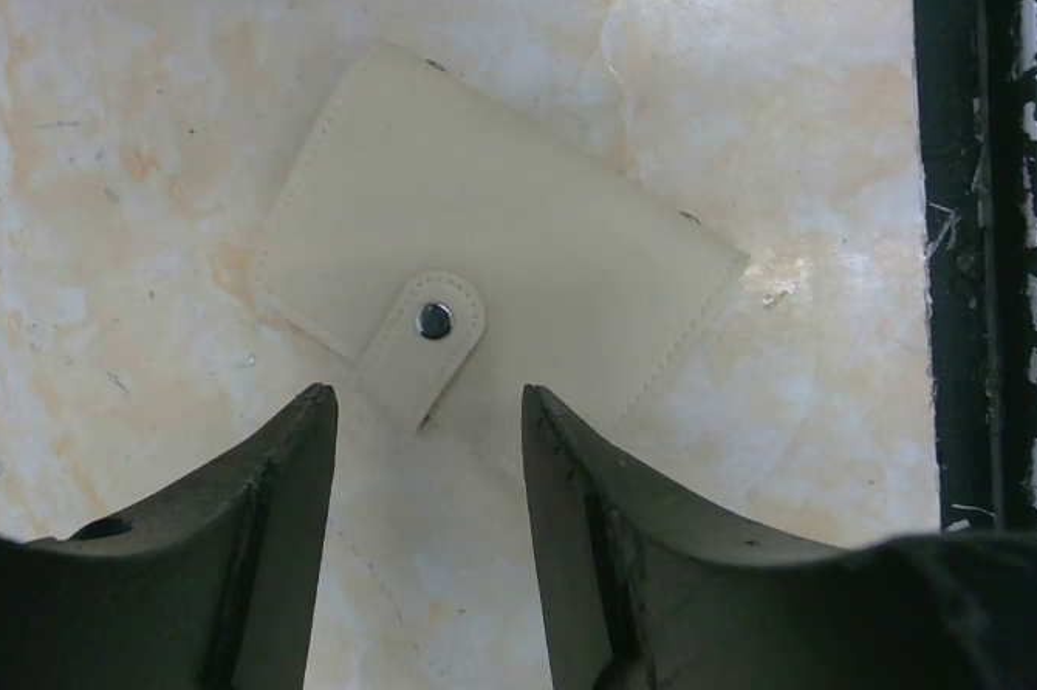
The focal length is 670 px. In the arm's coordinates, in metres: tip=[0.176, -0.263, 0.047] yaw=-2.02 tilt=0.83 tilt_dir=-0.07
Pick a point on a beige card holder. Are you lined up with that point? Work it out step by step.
Beige card holder: pixel (455, 232)
Where the gripper would land if lowered vertically: (464, 383)
Error right in the image ≈ -0.002 m
Error up in the image ≈ 0.039 m
Image right, in the arm's axes = (cos(yaw), sin(yaw)) = (cos(-2.02), sin(-2.02)) = (-0.434, -0.901)
Image up, in the arm's axes = (-sin(yaw), cos(yaw)) = (0.901, -0.434)
Move = error right · image right + error up · image up = -0.002 · (-0.434, -0.901) + 0.039 · (0.901, -0.434) = (0.036, -0.015) m
Target = tip + move = (0.176, -0.263) + (0.036, -0.015) = (0.212, -0.278) m
Distance to move = √(0.036² + (-0.015)²) = 0.039 m
Lined up (within 0.02 m)? 0.039 ≥ 0.02, so no
